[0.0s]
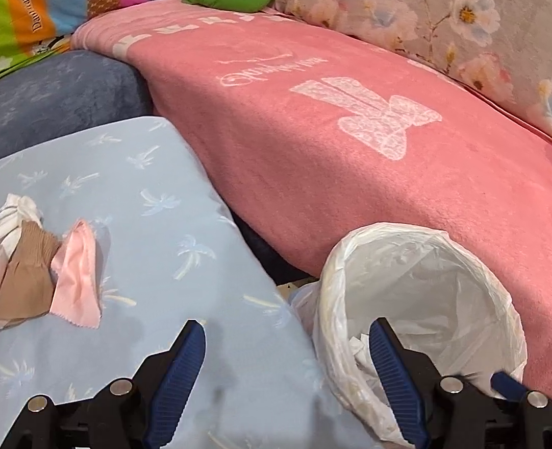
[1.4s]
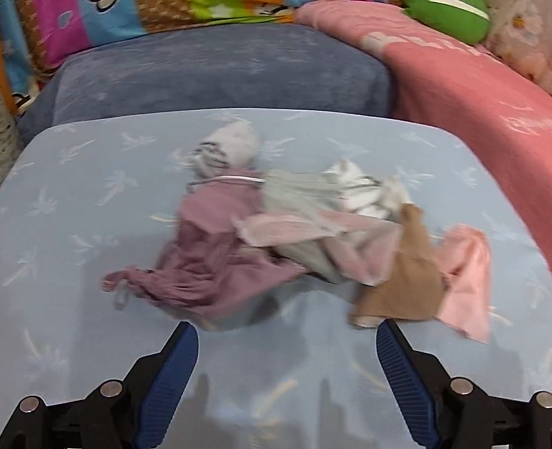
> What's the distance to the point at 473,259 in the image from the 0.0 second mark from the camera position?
0.320m
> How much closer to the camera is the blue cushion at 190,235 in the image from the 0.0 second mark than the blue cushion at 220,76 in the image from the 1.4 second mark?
0.191m
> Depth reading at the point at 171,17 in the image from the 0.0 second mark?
0.756m
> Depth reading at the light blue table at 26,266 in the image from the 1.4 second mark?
0.217m
